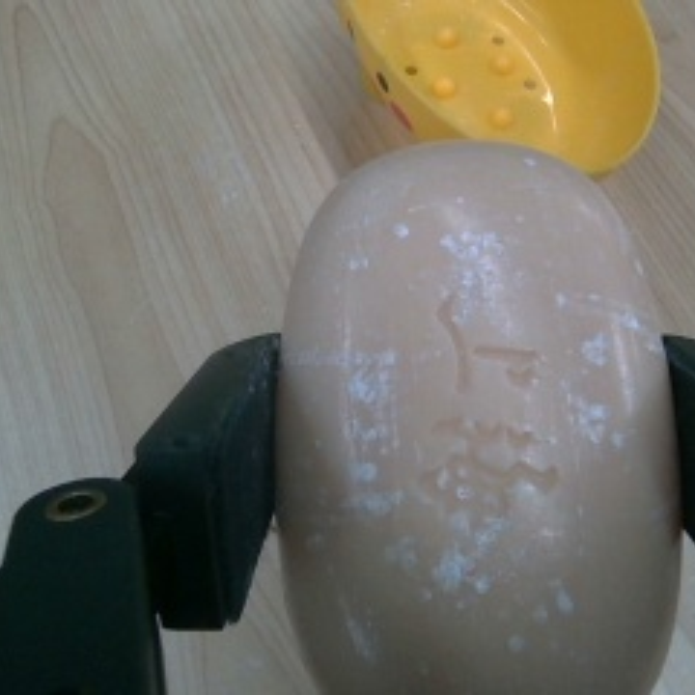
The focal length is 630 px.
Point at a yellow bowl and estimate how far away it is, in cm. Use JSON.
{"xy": [516, 70], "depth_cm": 19.5}
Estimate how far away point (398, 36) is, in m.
0.199
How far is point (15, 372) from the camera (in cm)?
18.9
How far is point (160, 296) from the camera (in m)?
0.198
